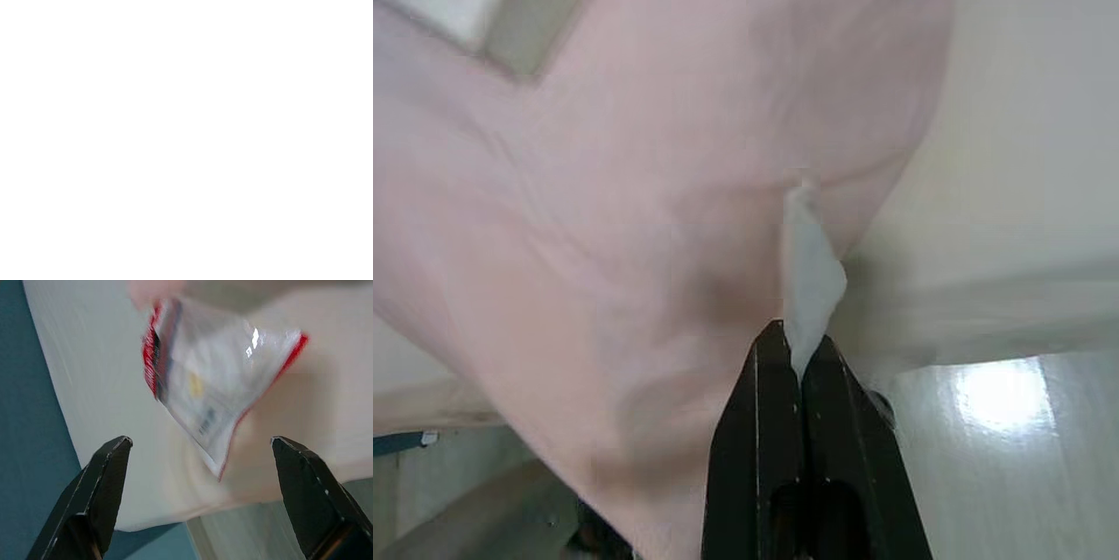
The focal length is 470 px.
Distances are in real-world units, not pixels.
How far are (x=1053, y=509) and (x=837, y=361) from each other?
0.64 metres

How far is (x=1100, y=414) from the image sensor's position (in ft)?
1.82

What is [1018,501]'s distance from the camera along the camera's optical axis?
0.56 metres

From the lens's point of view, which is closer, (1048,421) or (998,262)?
(998,262)

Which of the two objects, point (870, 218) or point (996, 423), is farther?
point (996, 423)

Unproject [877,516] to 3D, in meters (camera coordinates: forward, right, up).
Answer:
(0.061, 0.017, -0.031)

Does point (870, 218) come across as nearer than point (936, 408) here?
Yes

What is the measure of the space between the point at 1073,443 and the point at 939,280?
1.679 ft

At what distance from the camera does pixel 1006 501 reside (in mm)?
566

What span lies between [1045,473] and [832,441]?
0.64m

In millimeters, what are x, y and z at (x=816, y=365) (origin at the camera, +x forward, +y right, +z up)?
(81, 12, -16)

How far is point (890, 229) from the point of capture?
0.19 metres

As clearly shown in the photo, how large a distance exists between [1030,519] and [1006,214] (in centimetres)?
54.1

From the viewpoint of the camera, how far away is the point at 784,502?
65mm

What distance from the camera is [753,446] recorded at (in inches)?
2.74

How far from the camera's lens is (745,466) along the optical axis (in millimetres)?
67

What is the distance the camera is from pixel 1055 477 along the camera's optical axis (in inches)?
21.88

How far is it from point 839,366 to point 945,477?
608 millimetres

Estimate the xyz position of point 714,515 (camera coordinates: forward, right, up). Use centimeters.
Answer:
(6.2, -0.4, -3.2)

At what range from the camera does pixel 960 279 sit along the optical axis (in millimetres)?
195

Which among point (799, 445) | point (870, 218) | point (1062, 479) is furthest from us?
point (1062, 479)

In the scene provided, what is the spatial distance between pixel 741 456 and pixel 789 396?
0.01m

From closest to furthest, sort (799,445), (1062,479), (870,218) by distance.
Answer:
1. (799,445)
2. (870,218)
3. (1062,479)
